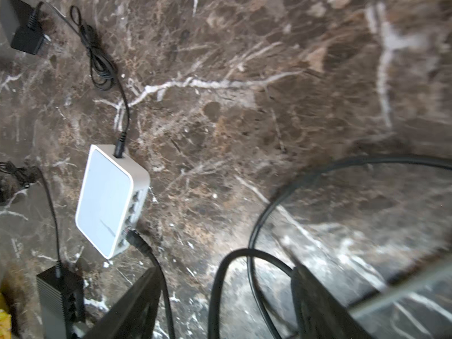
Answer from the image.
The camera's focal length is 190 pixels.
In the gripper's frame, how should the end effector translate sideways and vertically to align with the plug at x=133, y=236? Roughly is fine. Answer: Left 10 cm, then down 6 cm
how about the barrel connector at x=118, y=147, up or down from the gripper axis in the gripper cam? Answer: Up
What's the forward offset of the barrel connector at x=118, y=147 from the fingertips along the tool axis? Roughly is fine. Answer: Approx. 13 cm
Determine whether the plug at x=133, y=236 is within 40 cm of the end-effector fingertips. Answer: Yes
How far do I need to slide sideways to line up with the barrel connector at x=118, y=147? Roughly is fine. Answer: Left 11 cm
